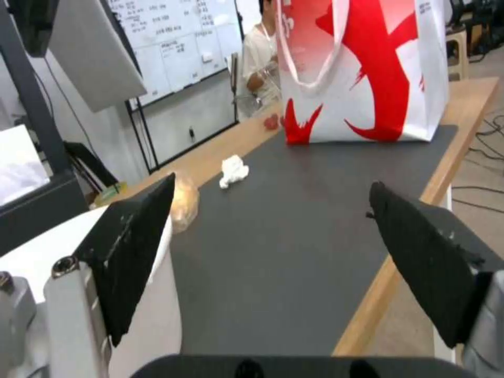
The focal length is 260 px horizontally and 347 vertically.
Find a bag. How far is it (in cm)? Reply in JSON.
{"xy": [363, 63], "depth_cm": 41.2}
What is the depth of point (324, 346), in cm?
21.0
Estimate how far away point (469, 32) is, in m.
3.420
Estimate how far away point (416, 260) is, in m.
0.094
